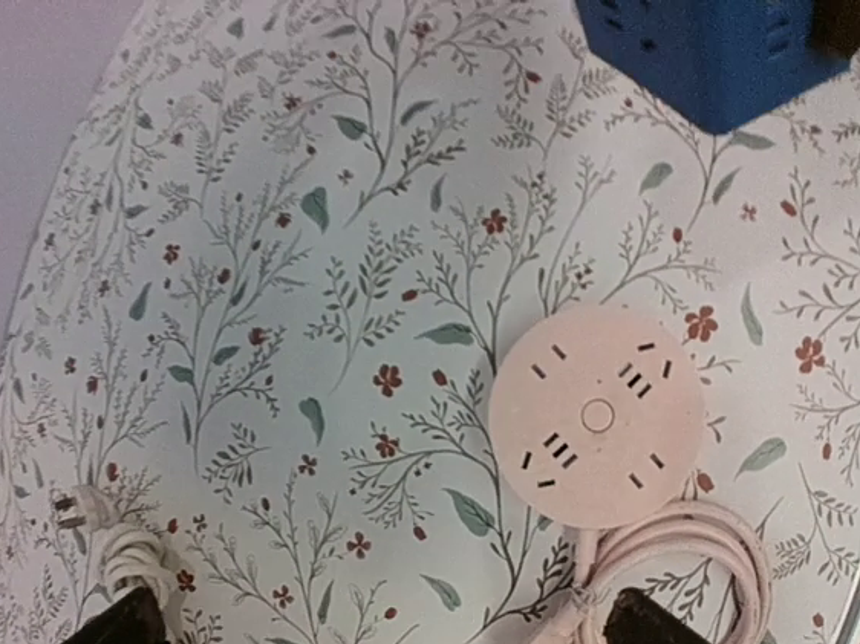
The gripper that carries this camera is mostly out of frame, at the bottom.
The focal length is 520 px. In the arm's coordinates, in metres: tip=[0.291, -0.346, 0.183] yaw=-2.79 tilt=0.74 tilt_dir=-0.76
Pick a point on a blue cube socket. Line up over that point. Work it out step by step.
Blue cube socket: at (723, 60)
Where the gripper would land: (511, 531)
Offset right in the picture ≈ 0.079 m
Offset up in the picture ≈ 0.111 m
Picture right, in the arm's axes = (cos(yaw), sin(yaw)) = (cos(-2.79), sin(-2.79)) = (-0.939, -0.344)
Picture up, in the arm's axes = (-sin(yaw), cos(yaw)) = (0.344, -0.939)
Move = offset right × picture right + offset up × picture up = 0.079 × (-0.939, -0.344) + 0.111 × (0.344, -0.939) = (-0.036, -0.131) m
Target = tip + move = (0.291, -0.346) + (-0.036, -0.131) = (0.255, -0.477) m
Distance to move = √((-0.036)² + (-0.131)²) = 0.136 m
Lined up already (within 0.02 m)? 0.136 ≥ 0.02, so no
